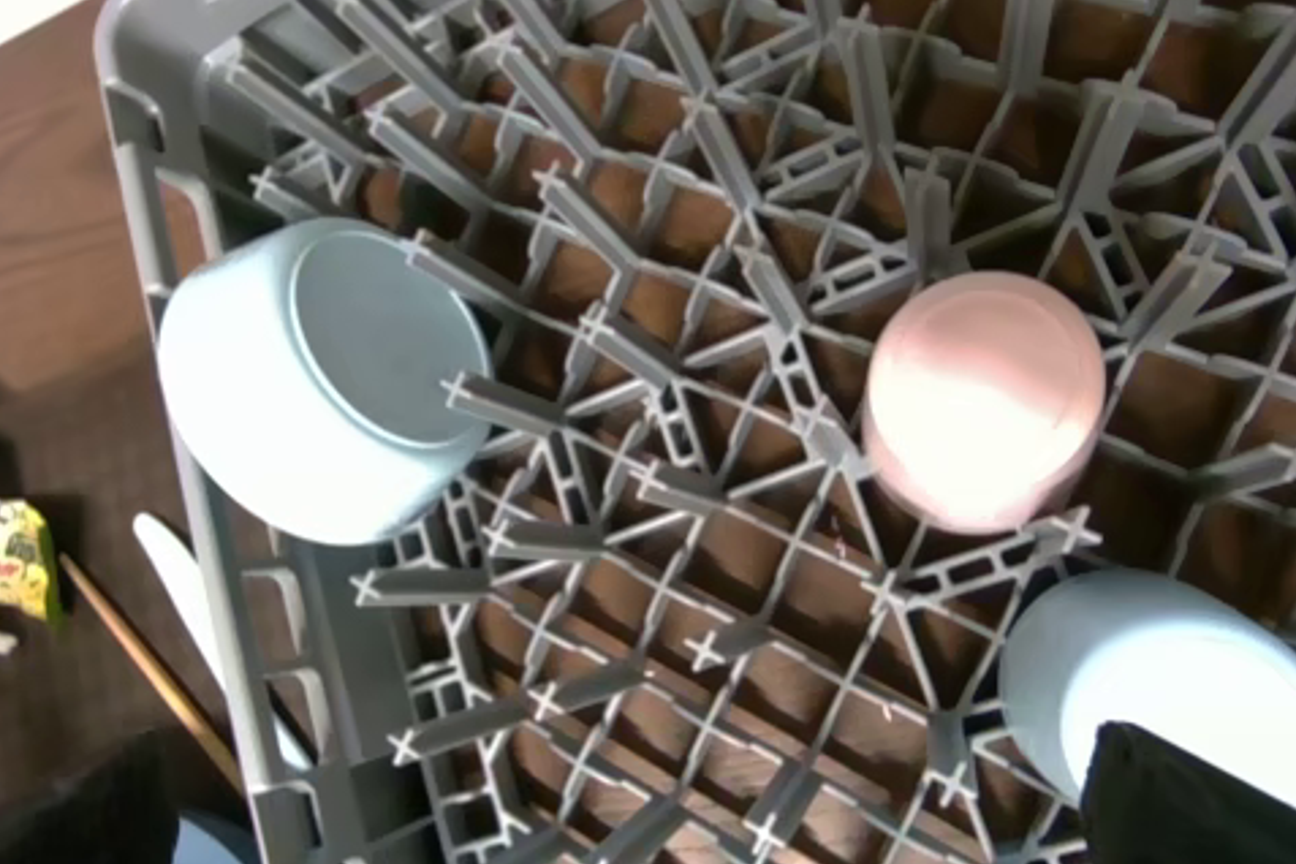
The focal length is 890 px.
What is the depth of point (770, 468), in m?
0.339
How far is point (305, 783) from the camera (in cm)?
30.7
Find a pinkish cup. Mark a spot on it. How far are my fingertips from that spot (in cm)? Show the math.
Where the fingertips would meet: pixel (633, 803), depth ≈ 9.5 cm
Pinkish cup: pixel (984, 373), depth ≈ 22.1 cm
Forward = object depth − fingertip depth = 22.1 − 9.5 = 12.6 cm
Right of the fingertips ≈ 8.8 cm
Down from the fingertips ≈ -6.1 cm
Distance = √(forward² + right² + down²) = √(12.6² + 8.8² + (-6.1)²) = 16.5 cm
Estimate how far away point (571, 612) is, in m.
0.363
